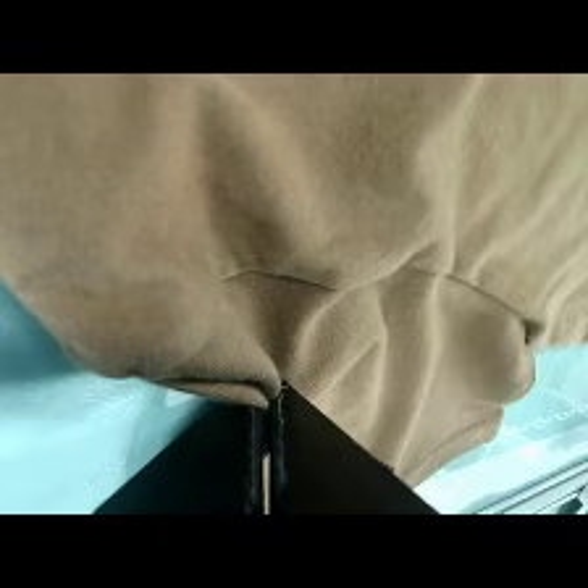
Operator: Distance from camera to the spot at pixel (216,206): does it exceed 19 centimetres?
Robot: no
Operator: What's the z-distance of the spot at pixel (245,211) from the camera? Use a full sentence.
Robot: The spot at pixel (245,211) is at a depth of 13.6 centimetres.
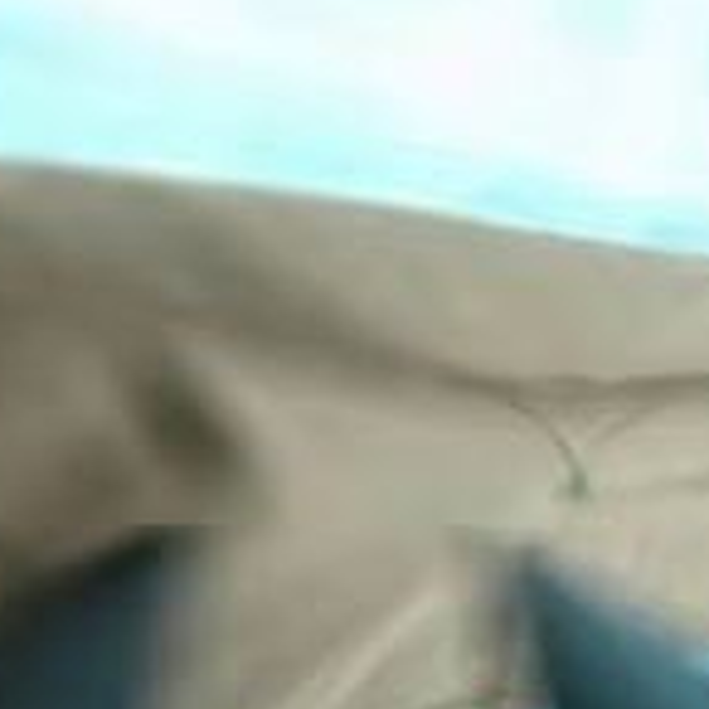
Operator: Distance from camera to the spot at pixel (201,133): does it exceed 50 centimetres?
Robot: no
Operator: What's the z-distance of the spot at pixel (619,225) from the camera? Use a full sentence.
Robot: The spot at pixel (619,225) is at a depth of 34.1 centimetres.
